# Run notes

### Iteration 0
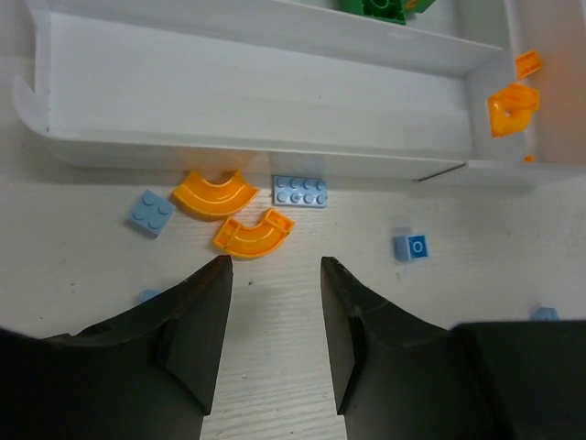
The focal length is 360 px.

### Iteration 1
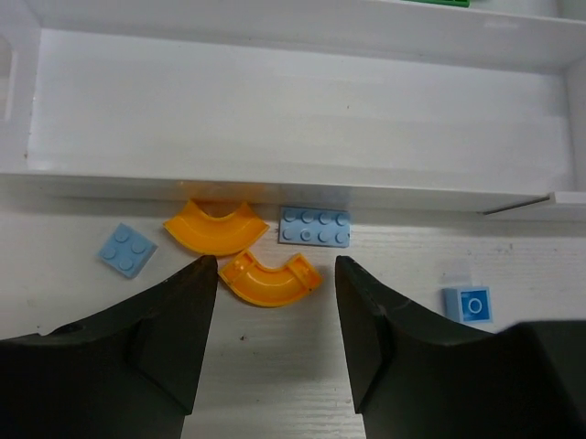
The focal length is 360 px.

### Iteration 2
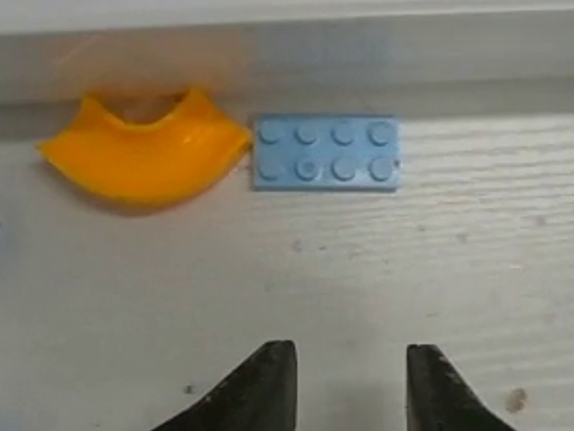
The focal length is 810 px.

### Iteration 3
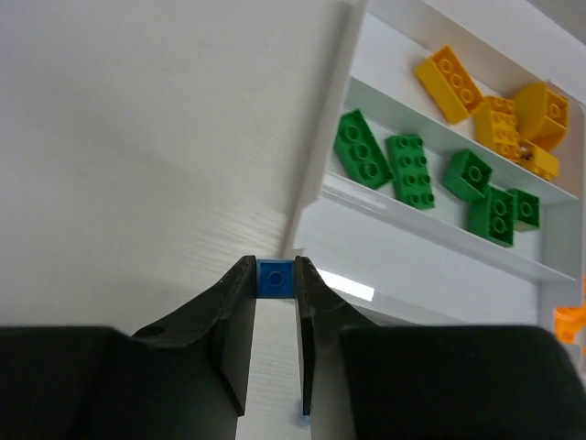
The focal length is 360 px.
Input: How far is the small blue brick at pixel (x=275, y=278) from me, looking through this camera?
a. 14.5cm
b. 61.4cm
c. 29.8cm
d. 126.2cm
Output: a
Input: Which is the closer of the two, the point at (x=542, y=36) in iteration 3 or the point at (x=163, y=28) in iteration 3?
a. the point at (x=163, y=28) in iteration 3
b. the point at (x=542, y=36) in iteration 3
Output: a
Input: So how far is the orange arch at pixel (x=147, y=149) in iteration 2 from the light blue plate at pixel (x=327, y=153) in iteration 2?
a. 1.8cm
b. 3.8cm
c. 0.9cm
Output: b
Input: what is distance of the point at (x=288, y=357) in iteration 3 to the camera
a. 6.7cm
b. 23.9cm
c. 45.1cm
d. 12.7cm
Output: b
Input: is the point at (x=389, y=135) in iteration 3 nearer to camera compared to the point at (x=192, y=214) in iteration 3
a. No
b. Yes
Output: a
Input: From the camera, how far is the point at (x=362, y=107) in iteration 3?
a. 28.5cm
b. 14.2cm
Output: a
